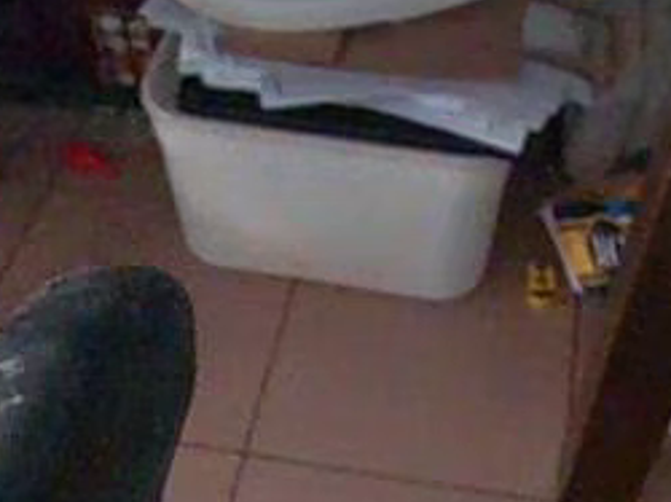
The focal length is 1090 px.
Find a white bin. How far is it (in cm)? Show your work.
Pixel: (358, 213)
Endpoints: (158, 141), (488, 256)
Size in pixels = √((488 − 158)² + (256 − 141)²) = 349 px
Physical size ≈ 29.7 cm
Distance = focal length × physical size ÷ size in pixels = 1090 × 29.7 ÷ 349 = 92.8 cm
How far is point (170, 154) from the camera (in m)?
0.90
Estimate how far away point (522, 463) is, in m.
0.91
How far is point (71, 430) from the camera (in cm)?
7.1
